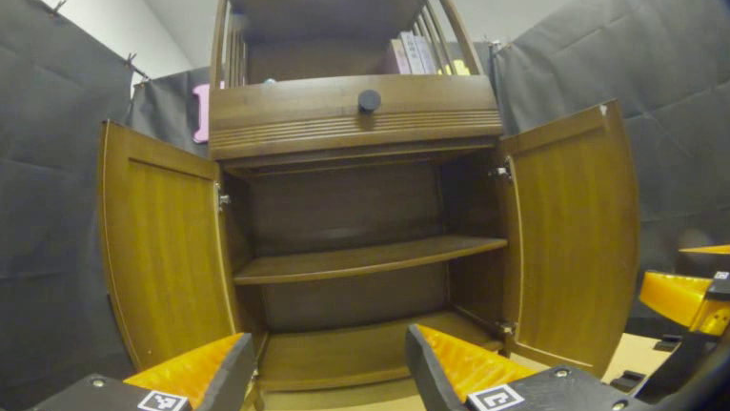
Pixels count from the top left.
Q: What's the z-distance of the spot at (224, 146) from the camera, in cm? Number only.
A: 48.4
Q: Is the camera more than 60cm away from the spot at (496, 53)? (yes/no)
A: yes
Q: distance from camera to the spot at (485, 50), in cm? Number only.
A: 123.5
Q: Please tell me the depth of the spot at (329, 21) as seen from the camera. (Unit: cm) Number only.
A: 77.0
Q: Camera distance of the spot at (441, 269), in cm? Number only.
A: 94.6
